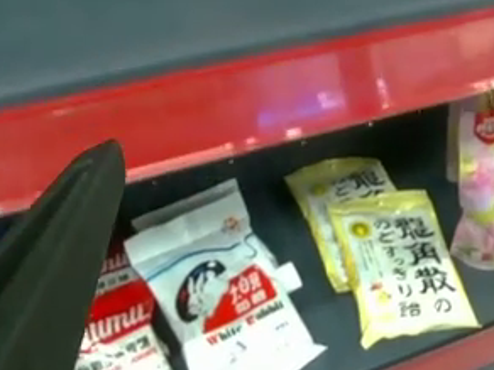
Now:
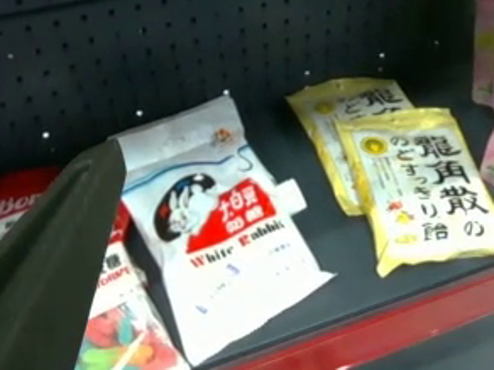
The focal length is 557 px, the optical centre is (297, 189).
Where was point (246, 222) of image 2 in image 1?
[251, 304]
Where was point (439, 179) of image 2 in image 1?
[414, 261]
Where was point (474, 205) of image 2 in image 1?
[443, 284]
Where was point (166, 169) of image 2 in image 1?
[185, 256]
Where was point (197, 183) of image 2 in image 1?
[210, 269]
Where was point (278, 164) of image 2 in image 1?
[278, 244]
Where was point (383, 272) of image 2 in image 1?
[366, 345]
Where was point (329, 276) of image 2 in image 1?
[321, 349]
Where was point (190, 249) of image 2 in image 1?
[206, 329]
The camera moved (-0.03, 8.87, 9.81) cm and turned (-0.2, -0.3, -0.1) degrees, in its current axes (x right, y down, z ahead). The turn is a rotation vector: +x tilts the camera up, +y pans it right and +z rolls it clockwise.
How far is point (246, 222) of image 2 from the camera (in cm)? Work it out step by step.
Match in image 1: (251, 304)
Lens distortion: small
With the camera's turn undone = (251, 304) rotated by (0.2, 0.3, 0.1) degrees = (254, 302)
Parallax in y = 302 − 222 = 80 px
Pixels from centre = 302 − 189 = 113 px
Depth = (focal length × move down − pixels from centre × move ahead) ÷ parallax = (557 × 8.87 − 113 × 9.81) ÷ 80 = (4940.59 − 1108.53) ÷ 80 = 3832.06 ÷ 80 = 47.9 cm
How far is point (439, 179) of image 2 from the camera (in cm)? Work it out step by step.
Match in image 1: (414, 261)
Lens distortion: small
With the camera's turn undone = (414, 261) rotated by (0.2, 0.3, 0.1) degrees = (417, 259)
Parallax in y = 259 − 179 = 80 px
Pixels from centre = 259 − 189 = 70 px
Depth = (focal length × move down − pixels from centre × move ahead) ÷ parallax = (557 × 8.87 − 70 × 9.81) ÷ 80 = (4940.59 − 686.7) ÷ 80 = 4253.89 ÷ 80 = 53.2 cm
